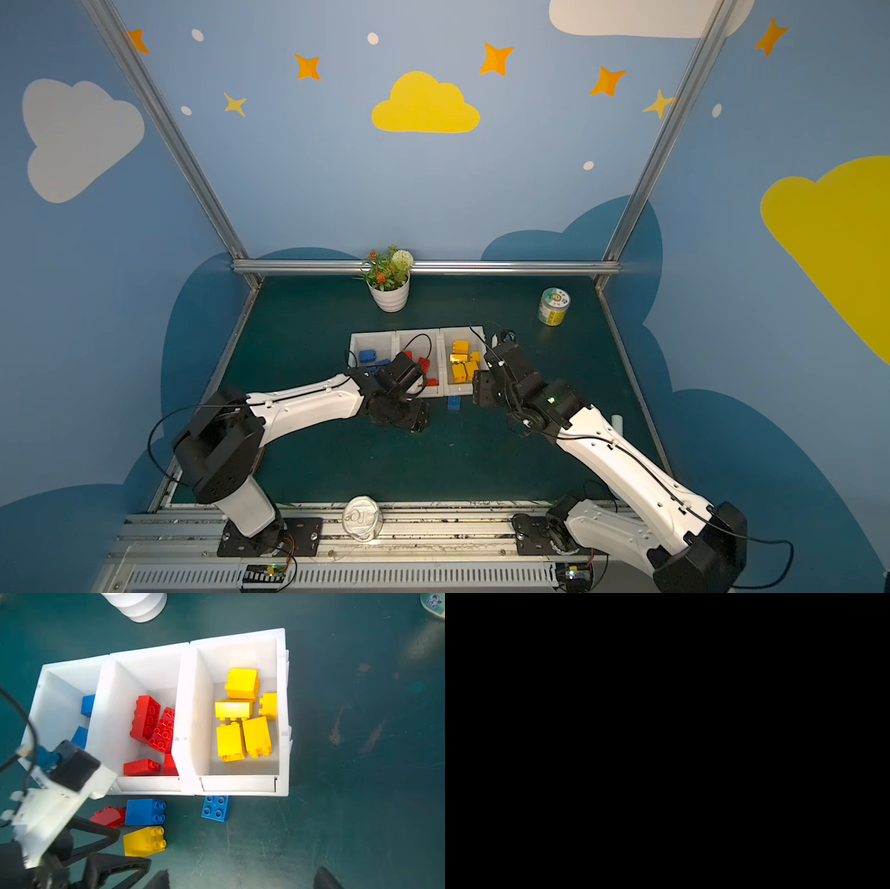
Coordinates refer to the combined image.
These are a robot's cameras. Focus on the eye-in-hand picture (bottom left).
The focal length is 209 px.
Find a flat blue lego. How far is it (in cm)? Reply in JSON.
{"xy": [216, 807], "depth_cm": 27.6}
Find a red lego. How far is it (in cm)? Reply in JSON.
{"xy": [108, 815], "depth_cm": 29.0}
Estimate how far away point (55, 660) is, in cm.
43.1
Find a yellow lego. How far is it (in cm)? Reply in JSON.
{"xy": [144, 841], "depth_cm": 27.2}
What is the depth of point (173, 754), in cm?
24.1
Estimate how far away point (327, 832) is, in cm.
26.0
